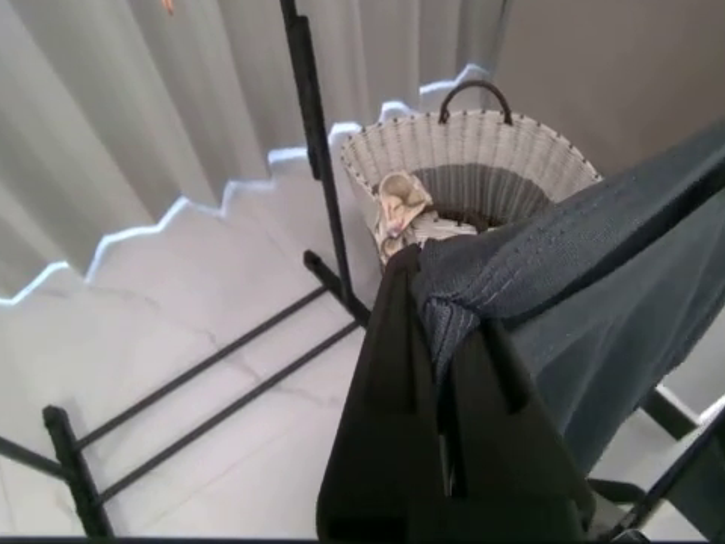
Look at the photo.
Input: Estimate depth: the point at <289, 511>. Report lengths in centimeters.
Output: 99.3 centimeters.
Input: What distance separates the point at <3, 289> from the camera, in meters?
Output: 1.346 meters.
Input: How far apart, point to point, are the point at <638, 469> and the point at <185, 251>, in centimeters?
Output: 126.6 centimeters.
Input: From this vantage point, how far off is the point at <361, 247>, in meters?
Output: 1.395 meters.
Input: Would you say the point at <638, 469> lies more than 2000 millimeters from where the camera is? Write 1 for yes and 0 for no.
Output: 0
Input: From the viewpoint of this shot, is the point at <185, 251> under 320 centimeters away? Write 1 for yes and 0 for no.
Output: 1
